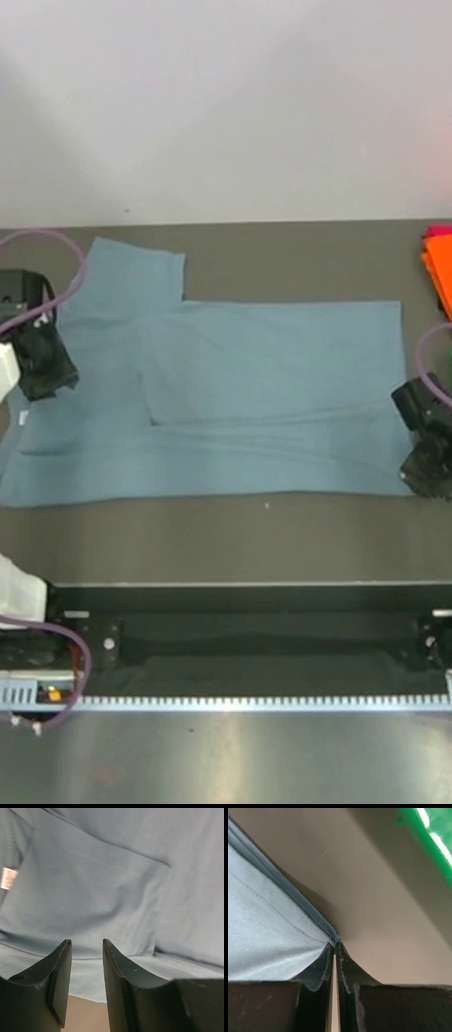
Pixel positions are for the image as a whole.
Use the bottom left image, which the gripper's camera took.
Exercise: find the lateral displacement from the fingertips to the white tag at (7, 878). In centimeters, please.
left 9
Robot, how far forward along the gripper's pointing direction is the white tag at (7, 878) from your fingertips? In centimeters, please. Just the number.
9
